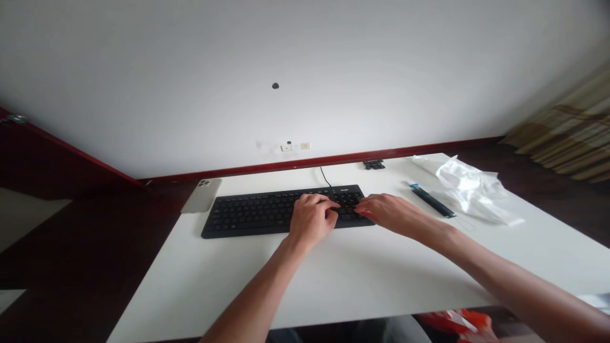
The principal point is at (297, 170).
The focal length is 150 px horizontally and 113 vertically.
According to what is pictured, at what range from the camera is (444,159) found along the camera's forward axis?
49.3 cm

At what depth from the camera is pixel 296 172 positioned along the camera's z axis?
52.9 centimetres

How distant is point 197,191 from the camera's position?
49.6 centimetres

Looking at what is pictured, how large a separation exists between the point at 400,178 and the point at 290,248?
410mm

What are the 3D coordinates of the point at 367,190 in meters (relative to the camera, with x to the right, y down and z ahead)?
(0.200, 0.076, 0.420)

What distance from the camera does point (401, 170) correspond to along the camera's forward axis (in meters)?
0.478

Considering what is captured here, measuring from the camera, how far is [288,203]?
40.3 centimetres

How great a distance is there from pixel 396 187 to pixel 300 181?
28.3 cm

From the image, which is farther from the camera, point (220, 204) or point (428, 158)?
point (428, 158)

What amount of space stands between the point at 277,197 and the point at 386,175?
1.154 feet

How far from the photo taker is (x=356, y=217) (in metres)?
0.355

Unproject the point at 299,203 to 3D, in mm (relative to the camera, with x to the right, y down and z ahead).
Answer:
(5, 101, 348)

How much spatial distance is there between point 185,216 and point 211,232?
12.6cm

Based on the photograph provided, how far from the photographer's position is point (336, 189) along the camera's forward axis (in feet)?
1.401

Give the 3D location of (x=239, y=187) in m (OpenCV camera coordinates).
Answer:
(-0.191, 0.073, 0.486)

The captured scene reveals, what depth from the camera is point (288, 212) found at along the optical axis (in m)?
0.380

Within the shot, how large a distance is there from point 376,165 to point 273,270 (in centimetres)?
48.1

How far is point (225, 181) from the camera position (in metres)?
0.528

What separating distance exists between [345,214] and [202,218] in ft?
1.264
